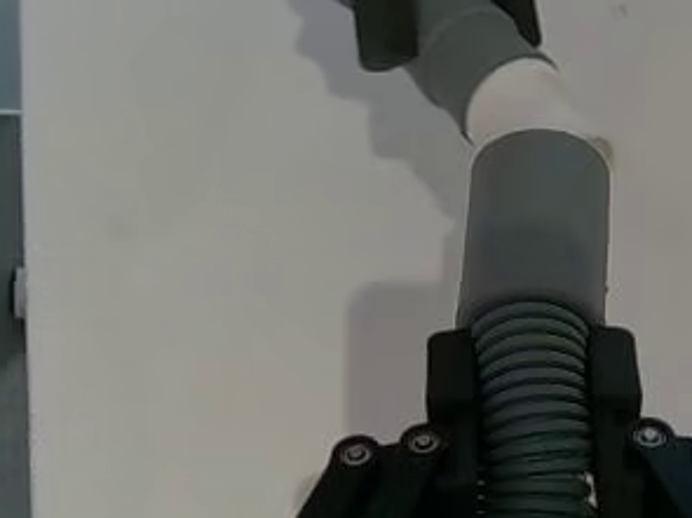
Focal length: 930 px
the cuff located at (538, 223)–the spot at pixel (390, 334) distance (centimeters) = 16.0
the spot at pixel (500, 315) depth estimate (centimeters) = 16.6
viewer distance to the spot at pixel (622, 427) (centimeters) = 15.4
